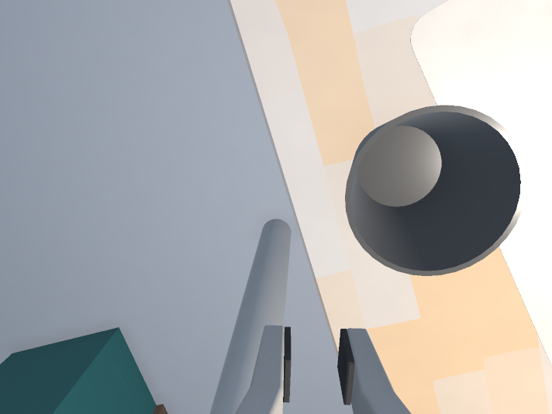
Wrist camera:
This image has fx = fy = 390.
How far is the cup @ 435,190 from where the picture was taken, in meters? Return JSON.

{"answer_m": 0.263}

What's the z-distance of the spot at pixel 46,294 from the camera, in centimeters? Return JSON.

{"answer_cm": 131.5}

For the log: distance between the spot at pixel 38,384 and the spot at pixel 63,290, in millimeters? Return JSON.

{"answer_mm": 293}

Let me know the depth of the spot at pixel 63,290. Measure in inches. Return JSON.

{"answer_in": 51.4}

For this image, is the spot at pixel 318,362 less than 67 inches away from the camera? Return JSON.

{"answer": true}

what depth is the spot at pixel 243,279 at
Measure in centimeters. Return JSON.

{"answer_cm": 124.9}

